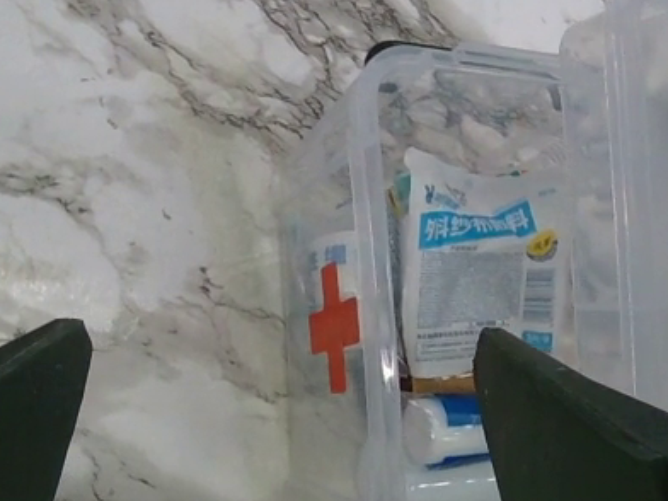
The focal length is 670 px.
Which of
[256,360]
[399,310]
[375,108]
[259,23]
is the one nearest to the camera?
[375,108]

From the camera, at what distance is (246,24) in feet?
1.229

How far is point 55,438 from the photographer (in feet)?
0.420

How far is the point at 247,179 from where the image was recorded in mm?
358

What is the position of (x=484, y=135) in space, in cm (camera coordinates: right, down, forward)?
(9.5, -7.2, 42.6)

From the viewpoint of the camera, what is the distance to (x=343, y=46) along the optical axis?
1.304 feet

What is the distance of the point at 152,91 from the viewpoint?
1.136 feet

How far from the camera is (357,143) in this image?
0.251 m

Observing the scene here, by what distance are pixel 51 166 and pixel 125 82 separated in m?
0.059

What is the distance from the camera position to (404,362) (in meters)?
0.317

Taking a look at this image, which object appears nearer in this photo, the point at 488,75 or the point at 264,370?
the point at 488,75

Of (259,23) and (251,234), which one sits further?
(259,23)

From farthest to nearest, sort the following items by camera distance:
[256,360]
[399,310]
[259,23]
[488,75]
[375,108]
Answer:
[259,23] > [256,360] > [399,310] > [488,75] > [375,108]

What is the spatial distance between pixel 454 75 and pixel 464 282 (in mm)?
101

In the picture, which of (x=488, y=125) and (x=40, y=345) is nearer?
(x=40, y=345)

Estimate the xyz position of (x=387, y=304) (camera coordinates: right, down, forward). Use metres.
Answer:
(0.019, 0.019, 0.242)

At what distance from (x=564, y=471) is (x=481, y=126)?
35.1 centimetres

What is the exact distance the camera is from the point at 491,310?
0.335 meters

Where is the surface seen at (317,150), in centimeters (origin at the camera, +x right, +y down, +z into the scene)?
(-0.8, -4.7, 31.5)

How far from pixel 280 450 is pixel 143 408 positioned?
2.87 inches

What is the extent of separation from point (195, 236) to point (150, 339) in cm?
5.7

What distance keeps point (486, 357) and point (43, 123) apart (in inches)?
10.44

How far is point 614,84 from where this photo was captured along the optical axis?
0.721ft
